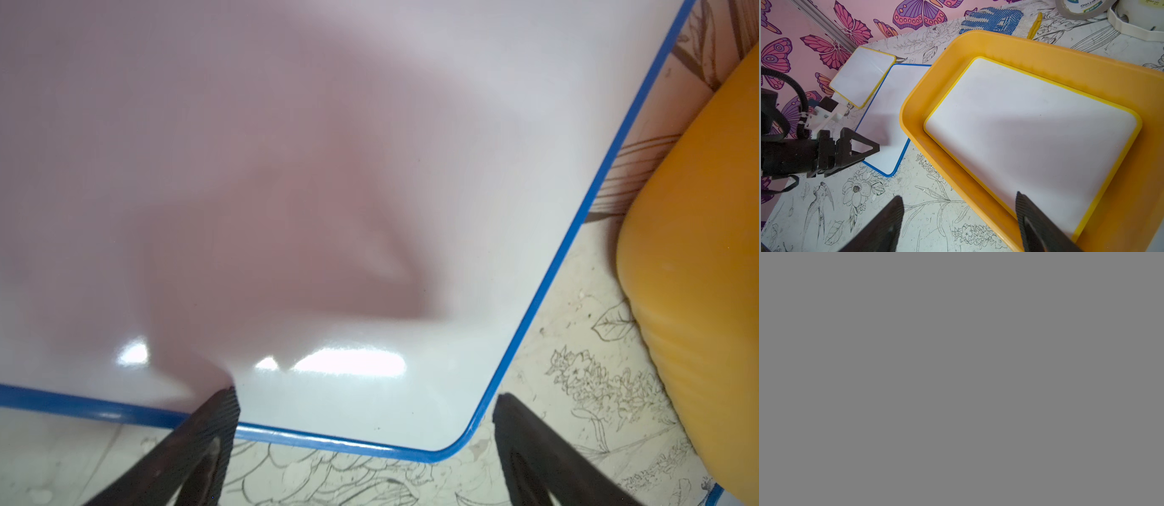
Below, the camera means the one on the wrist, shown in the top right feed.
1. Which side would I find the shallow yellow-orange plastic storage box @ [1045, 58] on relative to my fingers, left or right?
It's right for the shallow yellow-orange plastic storage box @ [1045, 58].
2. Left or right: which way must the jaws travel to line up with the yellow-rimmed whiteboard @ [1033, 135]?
Right, as far as I can tell.
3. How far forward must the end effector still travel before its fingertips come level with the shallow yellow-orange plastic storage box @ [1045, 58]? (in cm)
Close to 19.9 cm.
